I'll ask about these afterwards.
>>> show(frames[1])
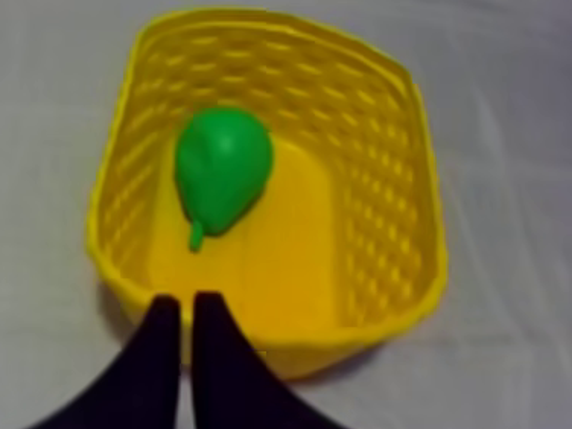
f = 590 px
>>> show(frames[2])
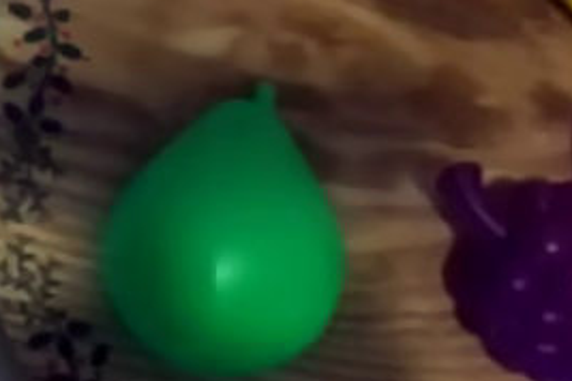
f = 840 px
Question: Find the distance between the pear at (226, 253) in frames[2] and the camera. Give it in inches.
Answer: 7.8 inches

